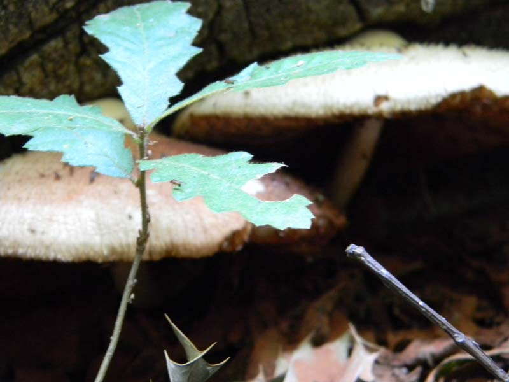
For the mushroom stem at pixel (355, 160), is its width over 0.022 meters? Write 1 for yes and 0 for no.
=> 0
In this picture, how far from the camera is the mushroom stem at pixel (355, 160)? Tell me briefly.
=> The camera is 0.268 meters from the mushroom stem at pixel (355, 160).
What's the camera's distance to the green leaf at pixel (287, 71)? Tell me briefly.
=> Depth: 0.185 meters.
